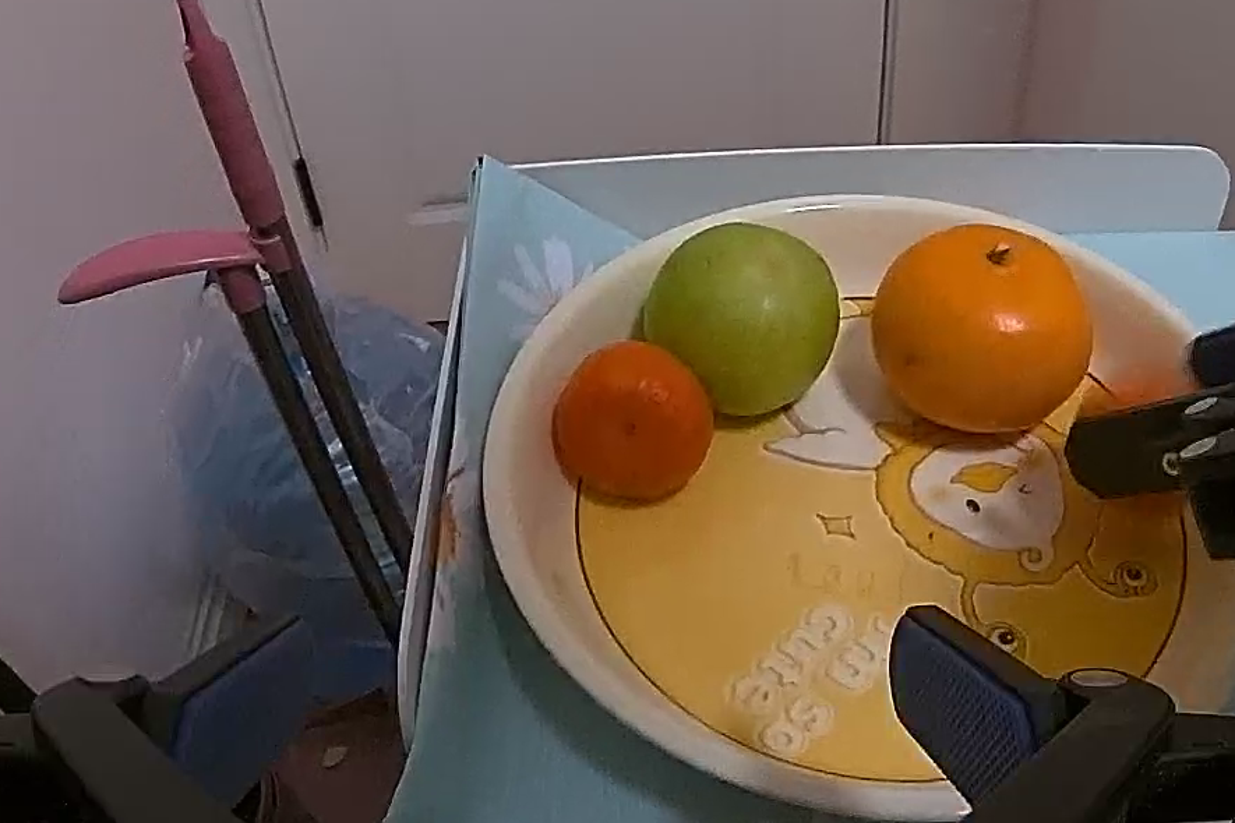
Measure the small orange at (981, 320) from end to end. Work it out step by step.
True span ≈ 5.6 cm
Opposite edges: (981, 223), (981, 433)
Span in pixels = 433 − 223 = 210 px
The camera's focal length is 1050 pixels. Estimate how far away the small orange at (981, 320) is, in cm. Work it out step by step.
Depth = focal length × true span ÷ span in pixels = 1050 × 5.6 ÷ 210 = 28.0 cm
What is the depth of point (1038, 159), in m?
0.334
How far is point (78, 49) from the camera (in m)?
0.886
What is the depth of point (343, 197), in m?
1.380
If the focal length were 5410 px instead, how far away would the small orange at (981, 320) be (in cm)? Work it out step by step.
Depth = focal length × true span ÷ span in pixels = 5410 × 5.6 ÷ 210 = 144.3 cm
